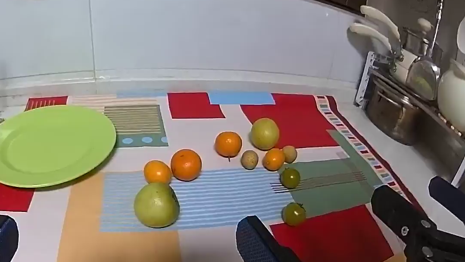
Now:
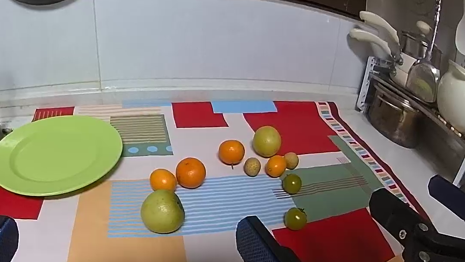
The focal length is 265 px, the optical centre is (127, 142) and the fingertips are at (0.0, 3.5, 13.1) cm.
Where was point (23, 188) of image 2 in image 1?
[13, 179]
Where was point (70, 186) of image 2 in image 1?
[61, 178]
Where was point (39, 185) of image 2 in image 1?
[30, 176]
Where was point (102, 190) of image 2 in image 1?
[95, 182]
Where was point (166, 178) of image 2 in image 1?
[160, 170]
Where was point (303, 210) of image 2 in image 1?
[302, 205]
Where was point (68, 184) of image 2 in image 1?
[59, 176]
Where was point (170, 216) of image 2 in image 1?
[164, 209]
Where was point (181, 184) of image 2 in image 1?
[176, 176]
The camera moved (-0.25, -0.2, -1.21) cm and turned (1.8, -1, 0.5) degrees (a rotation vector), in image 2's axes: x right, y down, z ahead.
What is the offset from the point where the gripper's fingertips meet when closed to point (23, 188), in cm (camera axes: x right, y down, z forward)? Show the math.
Same point in image 1: (13, 179)
Lens distortion: small
Corrected for the turn = (13, 179) rotated by (-1.8, 1, -0.5) degrees = (18, 188)
Shift in x = 18 - 23 = -5 px, too small to triangulate
Estimated depth: about 33.6 cm
Right of the camera: about -14.1 cm
Down from the camera: about 6.2 cm
From the fingertips = (right, down, depth) - fingertips = (-14.1, 6.2, 33.6) - (0.0, 3.5, 13.1) = (-14.1, 2.7, 20.5) cm
Between the fingers? no
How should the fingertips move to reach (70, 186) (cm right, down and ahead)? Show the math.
Same point in image 1: (61, 178)
Lens distortion: small
Corrected for the turn = (61, 178) rotated by (-1.8, 1, -0.5) degrees = (66, 187)
Shift in x = 66 - 70 = -4 px, too small to triangulate
Estimated depth: about 33.9 cm
Right of the camera: about -7.5 cm
Down from the camera: about 5.8 cm
From the fingertips = (right, down, depth) - fingertips = (-7.5, 5.8, 33.9) - (0.0, 3.5, 13.1) = (-7.5, 2.3, 20.8) cm
Between the fingers? no
